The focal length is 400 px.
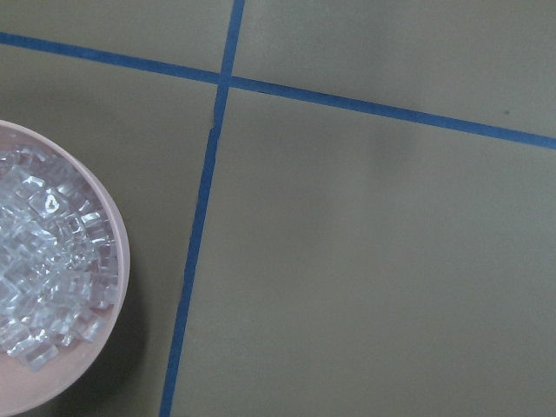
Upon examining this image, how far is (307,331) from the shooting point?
371 millimetres

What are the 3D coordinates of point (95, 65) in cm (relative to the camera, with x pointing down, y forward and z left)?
(-12.5, 35.5, 16.3)

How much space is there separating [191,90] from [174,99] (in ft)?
0.06

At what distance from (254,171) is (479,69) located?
229 millimetres

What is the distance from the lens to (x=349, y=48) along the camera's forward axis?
1.197ft

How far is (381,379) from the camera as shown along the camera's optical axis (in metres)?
0.38

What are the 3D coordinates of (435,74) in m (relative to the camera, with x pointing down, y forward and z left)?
(-0.122, 0.369, -0.144)

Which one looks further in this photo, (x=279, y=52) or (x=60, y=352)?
(x=279, y=52)

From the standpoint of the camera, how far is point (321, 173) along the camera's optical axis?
1.204ft

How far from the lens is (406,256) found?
373 millimetres

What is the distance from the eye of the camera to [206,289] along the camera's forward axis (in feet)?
1.20

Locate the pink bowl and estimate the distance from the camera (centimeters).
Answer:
[122,252], 27.4 centimeters

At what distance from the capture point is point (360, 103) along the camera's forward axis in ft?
1.20

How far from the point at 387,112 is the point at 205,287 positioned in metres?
0.23

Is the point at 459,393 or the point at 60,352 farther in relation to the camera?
the point at 459,393

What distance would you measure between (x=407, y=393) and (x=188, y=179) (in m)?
0.28

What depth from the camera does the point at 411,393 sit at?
376mm
